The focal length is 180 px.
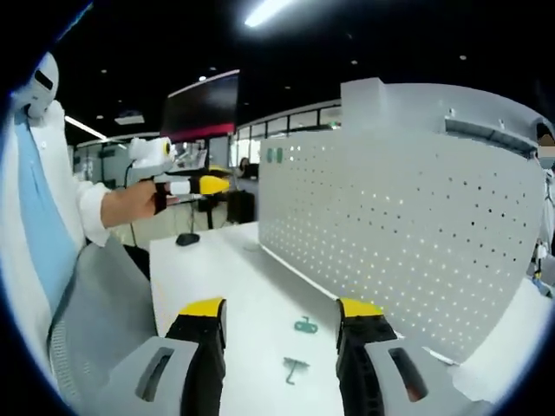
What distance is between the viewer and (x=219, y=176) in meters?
0.320

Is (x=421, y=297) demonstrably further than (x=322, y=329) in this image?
No

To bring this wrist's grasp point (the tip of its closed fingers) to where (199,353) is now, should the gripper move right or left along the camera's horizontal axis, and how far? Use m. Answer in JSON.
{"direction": "left", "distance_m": 0.043}

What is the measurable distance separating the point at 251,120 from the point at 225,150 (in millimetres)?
1243

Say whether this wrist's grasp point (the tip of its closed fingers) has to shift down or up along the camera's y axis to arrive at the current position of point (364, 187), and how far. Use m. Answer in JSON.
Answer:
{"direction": "up", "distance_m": 0.103}

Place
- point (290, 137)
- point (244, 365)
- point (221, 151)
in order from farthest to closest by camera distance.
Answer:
point (221, 151)
point (290, 137)
point (244, 365)

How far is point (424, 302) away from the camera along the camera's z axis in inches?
8.40

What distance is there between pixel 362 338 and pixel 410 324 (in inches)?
11.97

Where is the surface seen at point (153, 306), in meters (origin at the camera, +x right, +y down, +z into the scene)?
(-0.285, 0.207, 0.303)

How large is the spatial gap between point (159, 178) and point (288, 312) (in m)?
0.357

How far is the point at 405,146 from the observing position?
22.5 centimetres

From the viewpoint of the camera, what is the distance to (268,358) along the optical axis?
235 millimetres

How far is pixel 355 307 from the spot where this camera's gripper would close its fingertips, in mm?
50

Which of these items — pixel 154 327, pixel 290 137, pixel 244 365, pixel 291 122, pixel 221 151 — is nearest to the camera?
pixel 244 365

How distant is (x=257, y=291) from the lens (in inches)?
16.19

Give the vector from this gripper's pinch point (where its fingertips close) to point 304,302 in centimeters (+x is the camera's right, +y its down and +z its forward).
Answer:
(4.3, 14.4, 25.1)

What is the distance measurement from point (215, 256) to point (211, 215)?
58.5cm

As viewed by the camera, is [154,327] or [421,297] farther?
[154,327]

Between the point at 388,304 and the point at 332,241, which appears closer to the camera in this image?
the point at 388,304

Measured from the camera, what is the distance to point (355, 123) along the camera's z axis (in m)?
2.440

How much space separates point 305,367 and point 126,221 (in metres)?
0.410

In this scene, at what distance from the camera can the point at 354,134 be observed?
0.978 feet

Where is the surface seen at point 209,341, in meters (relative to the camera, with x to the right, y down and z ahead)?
(-0.030, 0.054, 0.060)

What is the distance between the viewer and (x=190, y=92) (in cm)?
76.0

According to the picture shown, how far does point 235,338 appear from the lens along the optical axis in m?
0.271

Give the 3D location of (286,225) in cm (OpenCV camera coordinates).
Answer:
(1.7, 3.1, 50.7)

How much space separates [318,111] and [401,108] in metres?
2.182
